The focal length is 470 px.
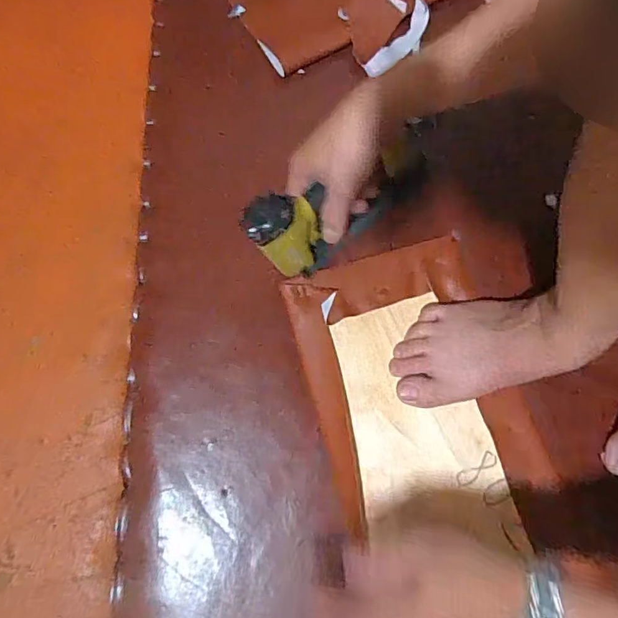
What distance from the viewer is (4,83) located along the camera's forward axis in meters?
0.590

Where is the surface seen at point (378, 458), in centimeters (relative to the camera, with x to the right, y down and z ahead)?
(6.8, 14.9, 51.4)

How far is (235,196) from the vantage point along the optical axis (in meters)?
0.594

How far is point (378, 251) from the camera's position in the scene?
22.72 inches

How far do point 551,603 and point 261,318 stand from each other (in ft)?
1.127

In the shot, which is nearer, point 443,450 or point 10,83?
point 443,450

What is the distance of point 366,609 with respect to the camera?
0.417 meters

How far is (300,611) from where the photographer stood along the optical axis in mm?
483

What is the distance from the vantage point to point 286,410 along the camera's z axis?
1.733ft

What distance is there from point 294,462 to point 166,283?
0.246 metres

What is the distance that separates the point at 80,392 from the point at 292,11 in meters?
0.543

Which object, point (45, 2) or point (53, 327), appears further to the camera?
point (45, 2)

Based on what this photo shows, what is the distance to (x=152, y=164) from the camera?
0.583 metres

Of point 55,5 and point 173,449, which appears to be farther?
point 55,5

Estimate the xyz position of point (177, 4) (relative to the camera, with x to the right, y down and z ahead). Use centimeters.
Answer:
(-18.4, -42.6, 60.1)

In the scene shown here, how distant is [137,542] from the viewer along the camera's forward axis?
49.0 centimetres

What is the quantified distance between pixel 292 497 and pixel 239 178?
378 mm

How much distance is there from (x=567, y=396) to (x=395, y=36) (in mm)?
498

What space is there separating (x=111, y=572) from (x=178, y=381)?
18.9 cm

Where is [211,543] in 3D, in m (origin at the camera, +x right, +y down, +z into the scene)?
(-0.100, 0.230, 0.497)

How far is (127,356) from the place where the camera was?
1.732ft
